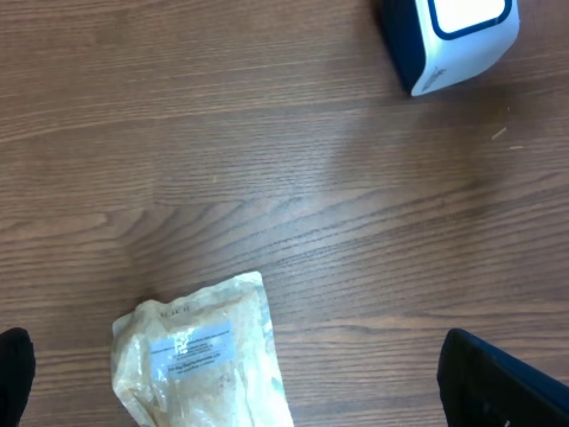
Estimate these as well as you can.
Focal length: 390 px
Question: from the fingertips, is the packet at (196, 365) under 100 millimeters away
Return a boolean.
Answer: False

